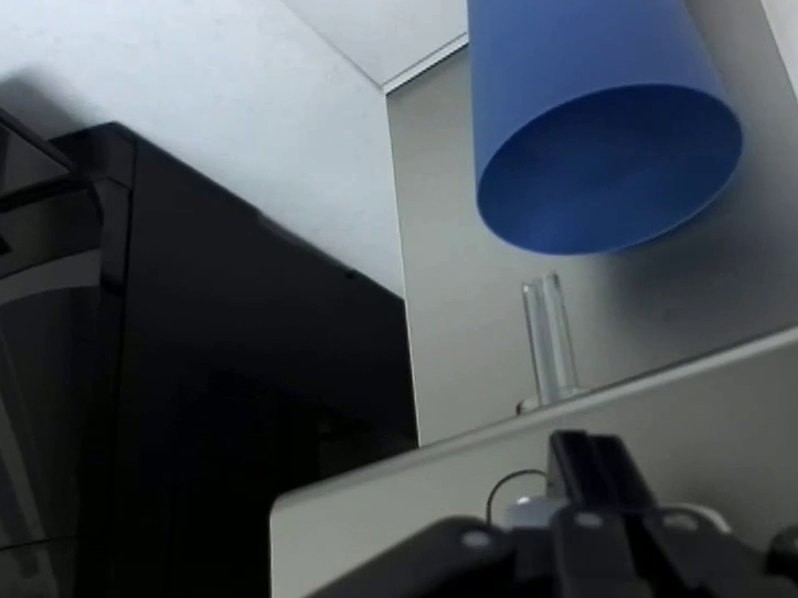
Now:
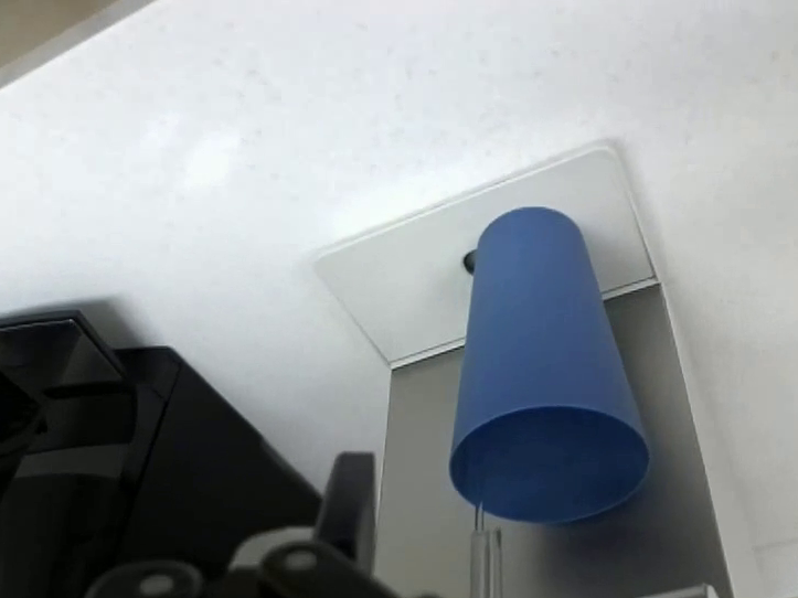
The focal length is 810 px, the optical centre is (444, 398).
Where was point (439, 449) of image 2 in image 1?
[462, 184]
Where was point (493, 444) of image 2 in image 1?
[530, 162]
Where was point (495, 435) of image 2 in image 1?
[529, 149]
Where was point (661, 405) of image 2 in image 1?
[743, 64]
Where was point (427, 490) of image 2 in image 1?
[456, 239]
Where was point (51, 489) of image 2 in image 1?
[30, 317]
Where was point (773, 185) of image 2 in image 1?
out of view
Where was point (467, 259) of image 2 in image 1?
out of view
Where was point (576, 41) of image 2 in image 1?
out of view
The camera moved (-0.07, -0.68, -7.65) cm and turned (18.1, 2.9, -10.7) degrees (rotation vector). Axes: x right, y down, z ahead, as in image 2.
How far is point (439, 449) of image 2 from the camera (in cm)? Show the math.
In image 1: (462, 184)
Lens distortion: small
With the camera's turn undone = (462, 184) rotated by (-18.1, -2.9, 10.7) degrees = (436, 446)
Disparity in x = 436 - 439 = -3 px, too small to triangulate
Estimated depth ≈ 46.1 cm
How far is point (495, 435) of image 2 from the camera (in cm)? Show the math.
In image 1: (529, 149)
Lens distortion: small
With the camera's turn undone = (529, 149) rotated by (-18.1, -2.9, 10.7) degrees = (504, 427)
Disparity in x = 504 - 495 = 9 px, too small to triangulate
Estimated depth ≈ 37.7 cm
